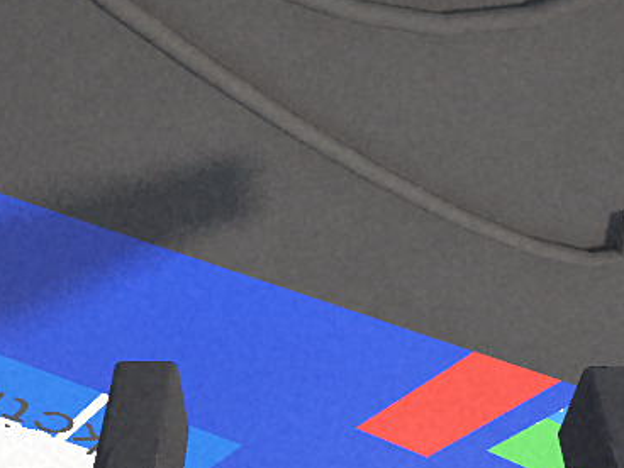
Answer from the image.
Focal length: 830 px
**Question:** Straight-line distance, the surface at column 507, row 111 to the surface at column 512, row 307, in metres? Just the number.
**Answer:** 0.074

**Question:** When you look at this picture and think about how far things are from the camera, which would you say is nearer, the surface at column 141, row 350 or the surface at column 507, row 111?
**Answer:** surface at column 507, row 111

**Question:** If I'm looking through this camera, how far away is the surface at column 139, row 312, in metres? Just the number.
**Answer:** 0.244

**Question:** Depth to the surface at column 512, row 307, please. In metres, please. Just the number.
**Answer:** 0.241

**Question:** How far into the scene is the surface at column 295, row 243, counting from the camera, in metres? Just the number.
**Answer:** 0.221

